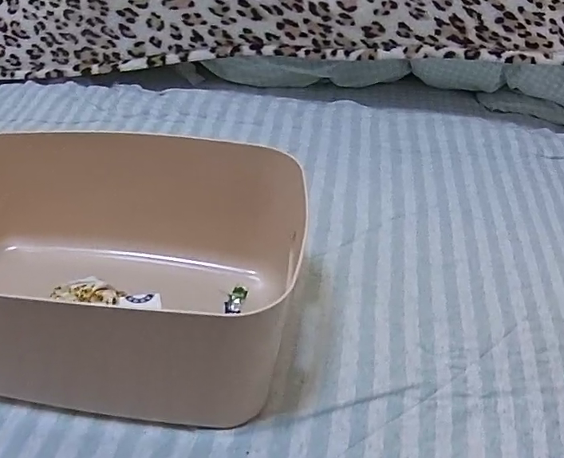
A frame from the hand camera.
camera to point (278, 333) distance pls
A. 99.8 cm
B. 57.5 cm
C. 33.1 cm
-> C
What's the depth of point (71, 393) in this frame?
A. 34.3 cm
B. 160.7 cm
C. 74.3 cm
-> A
Quick one: depth of point (516, 396)?
A. 40.2 cm
B. 64.2 cm
-> A
Judging by depth only, is point (525, 321) nearer to the viewer than point (147, 449)?
A. Yes
B. No
-> B
How far back from the lens is point (421, 285)?
A. 35.5 cm
B. 70.2 cm
C. 49.9 cm
D. 25.3 cm
-> C
